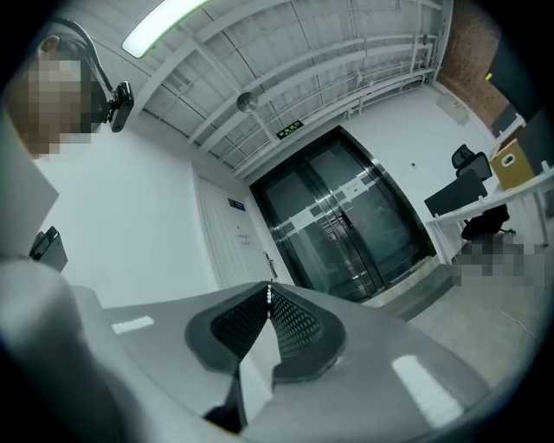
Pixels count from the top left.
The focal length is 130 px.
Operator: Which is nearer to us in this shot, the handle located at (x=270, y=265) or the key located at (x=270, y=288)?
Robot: key
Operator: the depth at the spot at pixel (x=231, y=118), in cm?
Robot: 116.5
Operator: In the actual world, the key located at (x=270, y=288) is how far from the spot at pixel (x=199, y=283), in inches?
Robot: 28.5
